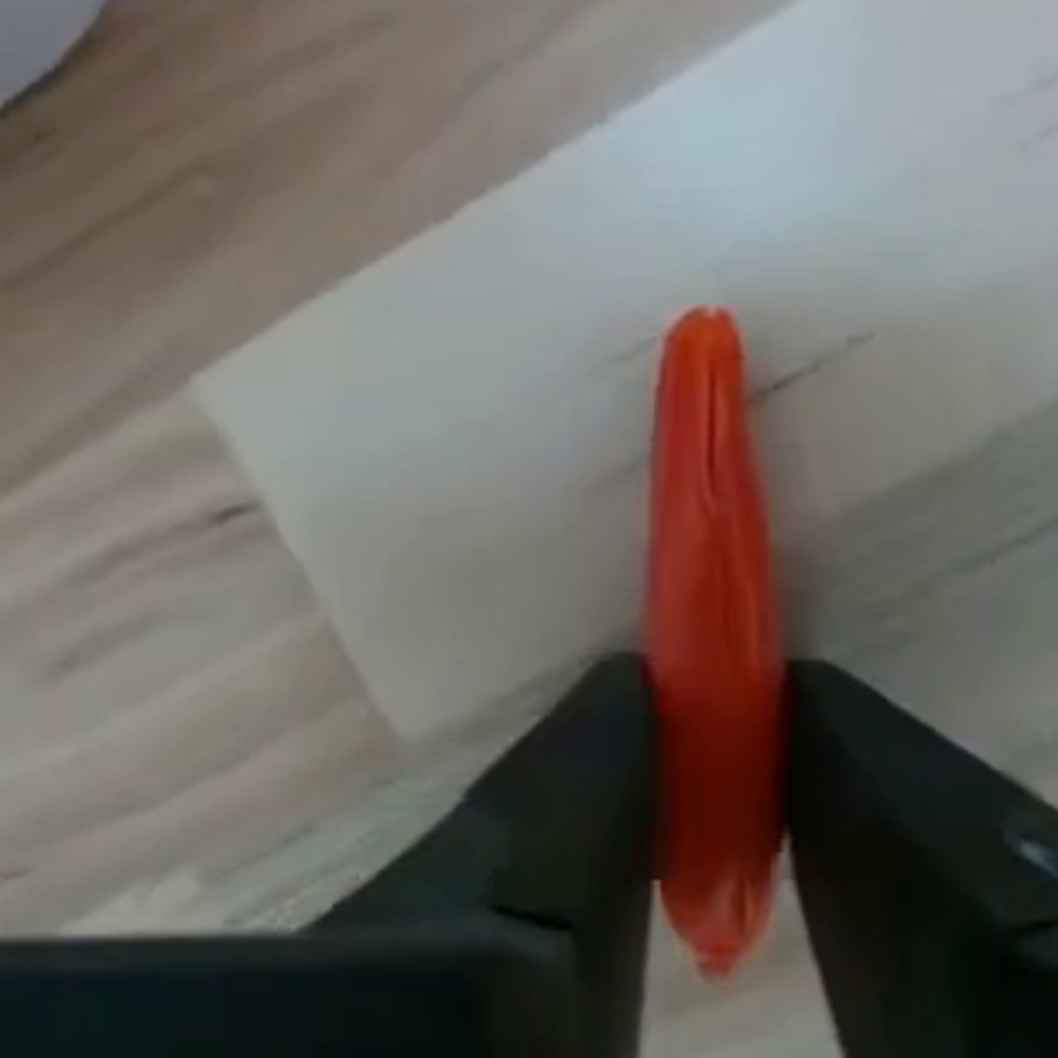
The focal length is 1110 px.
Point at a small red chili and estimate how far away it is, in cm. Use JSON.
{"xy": [707, 635], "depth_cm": 9.9}
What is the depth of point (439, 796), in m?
0.12
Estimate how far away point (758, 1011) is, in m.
0.12
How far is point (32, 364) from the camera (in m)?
0.12
